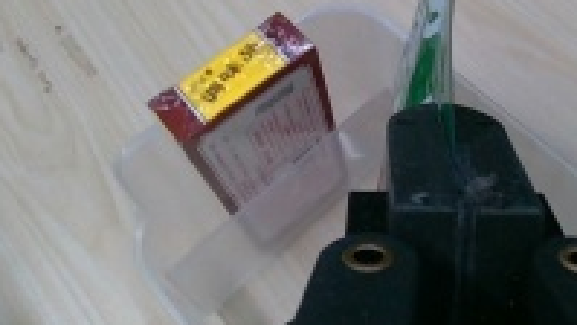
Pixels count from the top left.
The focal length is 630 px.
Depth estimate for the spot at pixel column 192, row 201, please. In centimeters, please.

The depth is 30.5 cm.

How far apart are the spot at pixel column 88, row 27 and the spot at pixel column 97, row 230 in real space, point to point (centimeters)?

It's about 14.1 cm.

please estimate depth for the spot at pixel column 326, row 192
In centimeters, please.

The depth is 31.6 cm.

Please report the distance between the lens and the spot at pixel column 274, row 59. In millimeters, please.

Roughly 228 mm.

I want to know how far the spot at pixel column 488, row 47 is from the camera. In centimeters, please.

Roughly 35.9 cm.

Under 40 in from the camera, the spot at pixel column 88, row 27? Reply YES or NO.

YES.

